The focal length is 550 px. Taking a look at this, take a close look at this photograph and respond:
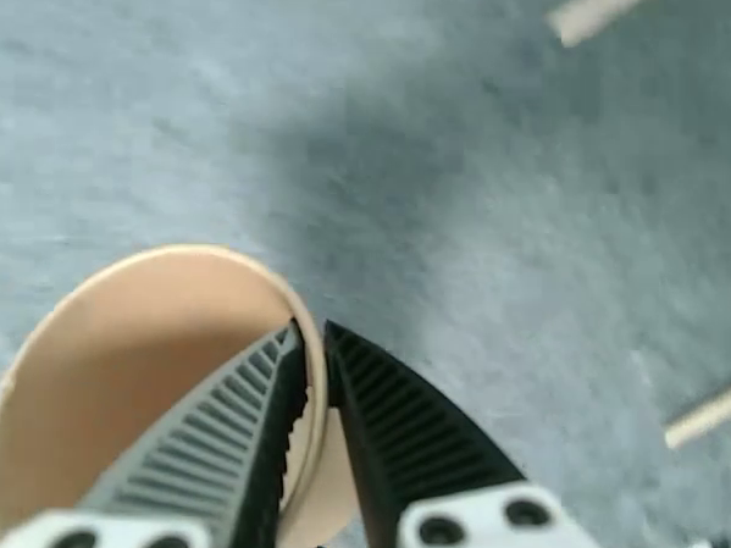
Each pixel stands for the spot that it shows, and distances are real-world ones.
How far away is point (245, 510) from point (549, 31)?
16.0 centimetres

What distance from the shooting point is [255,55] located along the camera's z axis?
0.586 ft

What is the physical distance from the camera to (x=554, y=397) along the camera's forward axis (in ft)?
0.712

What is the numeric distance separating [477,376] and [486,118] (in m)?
0.097

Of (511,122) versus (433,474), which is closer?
(433,474)

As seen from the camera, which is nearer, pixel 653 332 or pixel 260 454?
pixel 260 454

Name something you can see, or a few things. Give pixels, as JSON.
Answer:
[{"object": "paper cup", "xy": [110, 381]}]

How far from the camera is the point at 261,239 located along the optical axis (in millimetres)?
200

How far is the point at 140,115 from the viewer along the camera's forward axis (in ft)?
0.612

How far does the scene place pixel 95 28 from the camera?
0.178 metres

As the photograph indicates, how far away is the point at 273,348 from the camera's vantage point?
0.393 feet

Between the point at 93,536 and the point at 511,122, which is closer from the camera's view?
the point at 93,536

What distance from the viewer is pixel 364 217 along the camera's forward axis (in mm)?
195

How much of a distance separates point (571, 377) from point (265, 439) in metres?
0.155

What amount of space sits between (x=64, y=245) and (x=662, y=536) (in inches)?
10.68

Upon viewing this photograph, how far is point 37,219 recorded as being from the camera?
20.2 cm

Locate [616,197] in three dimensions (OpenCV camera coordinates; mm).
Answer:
(85, -26, 188)

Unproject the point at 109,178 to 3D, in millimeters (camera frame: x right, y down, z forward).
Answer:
(-90, -33, 195)
